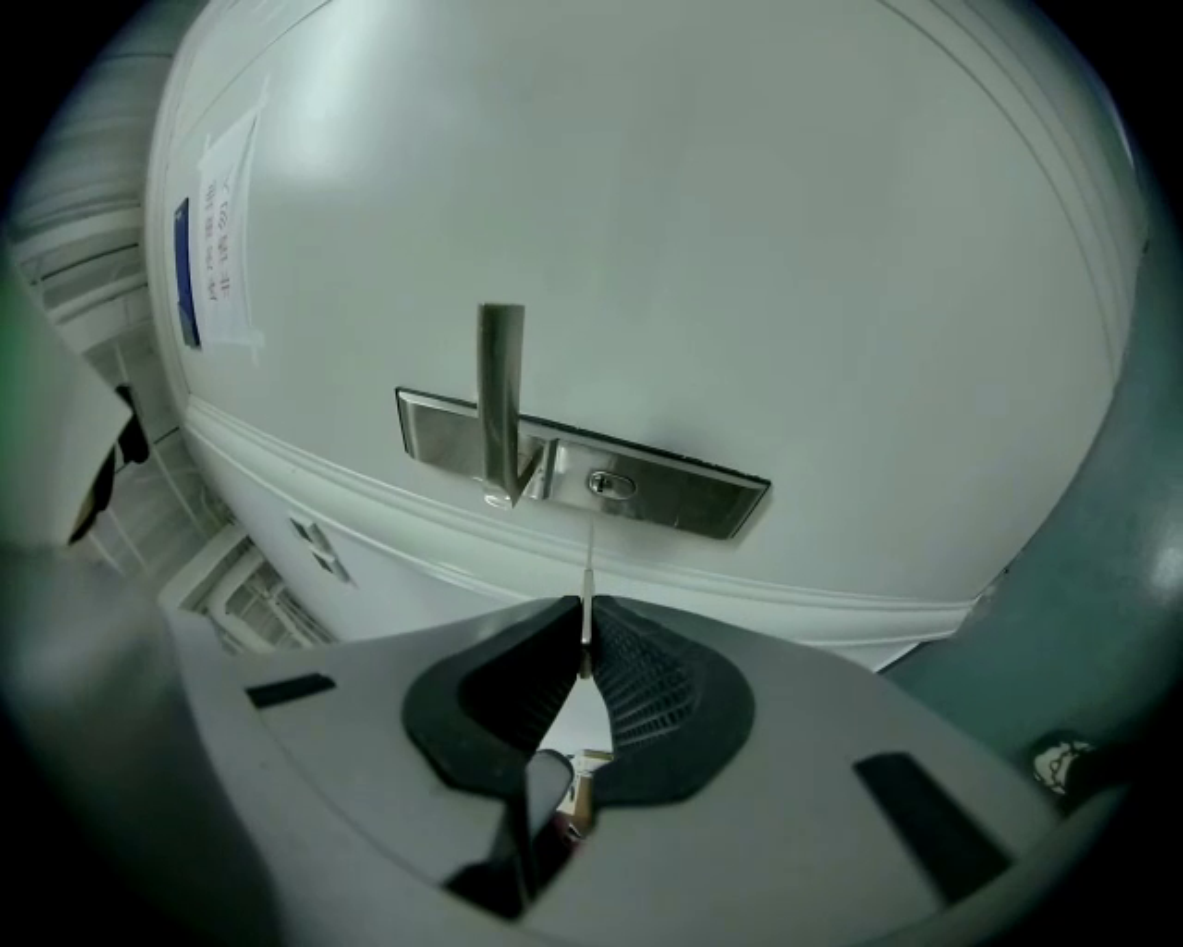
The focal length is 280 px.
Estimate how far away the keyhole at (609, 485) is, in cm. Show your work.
Real size: about 3.8 cm
Endpoints: (586, 480), (634, 492)
Size in pixels = sqrt((634 - 586)^2 + (492 - 480)^2) = 49 px
Distance from the camera = focal length * real size / size in pixels = 280 * 3.8 / 49 = 21.7 cm
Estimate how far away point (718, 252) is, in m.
0.127
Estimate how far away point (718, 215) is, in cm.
11.5
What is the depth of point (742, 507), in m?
0.206
